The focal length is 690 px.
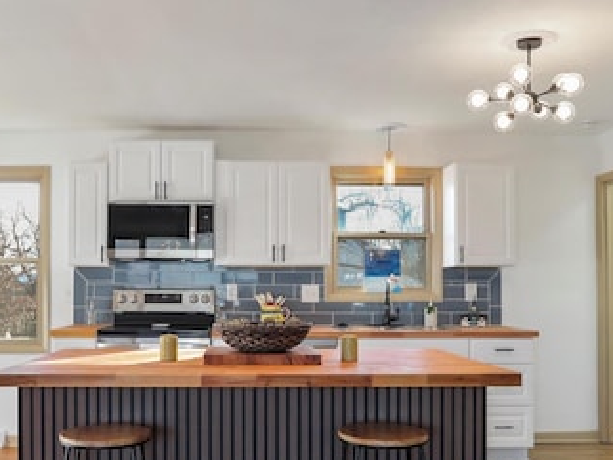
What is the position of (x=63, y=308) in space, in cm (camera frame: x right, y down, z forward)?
(-194, 63, 534)

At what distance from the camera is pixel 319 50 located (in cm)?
368

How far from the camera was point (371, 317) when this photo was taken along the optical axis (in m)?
5.57

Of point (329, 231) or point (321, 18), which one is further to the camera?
point (329, 231)

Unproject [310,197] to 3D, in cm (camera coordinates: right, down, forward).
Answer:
(2, -24, 531)

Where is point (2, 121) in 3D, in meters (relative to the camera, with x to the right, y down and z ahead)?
(-2.30, -0.82, 5.11)

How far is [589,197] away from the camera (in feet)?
19.1

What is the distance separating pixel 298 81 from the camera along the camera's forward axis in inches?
166

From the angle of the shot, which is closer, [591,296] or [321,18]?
[321,18]

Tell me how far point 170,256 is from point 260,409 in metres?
2.66

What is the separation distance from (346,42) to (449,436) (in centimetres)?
199

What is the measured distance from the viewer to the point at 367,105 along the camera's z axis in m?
4.82

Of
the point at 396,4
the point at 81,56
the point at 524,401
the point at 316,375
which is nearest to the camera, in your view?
the point at 316,375

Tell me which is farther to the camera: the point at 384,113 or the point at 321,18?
the point at 384,113

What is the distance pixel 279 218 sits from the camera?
208 inches

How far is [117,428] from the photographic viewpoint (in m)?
2.38

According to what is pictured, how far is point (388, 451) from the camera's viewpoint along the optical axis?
266cm

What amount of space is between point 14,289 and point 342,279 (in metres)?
2.69

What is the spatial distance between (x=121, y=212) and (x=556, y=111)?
9.96 feet

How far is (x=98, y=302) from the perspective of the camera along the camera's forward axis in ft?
17.6

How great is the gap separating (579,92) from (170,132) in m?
2.97

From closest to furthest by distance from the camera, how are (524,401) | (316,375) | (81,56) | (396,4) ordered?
(316,375), (396,4), (81,56), (524,401)

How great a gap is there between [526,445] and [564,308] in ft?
4.16
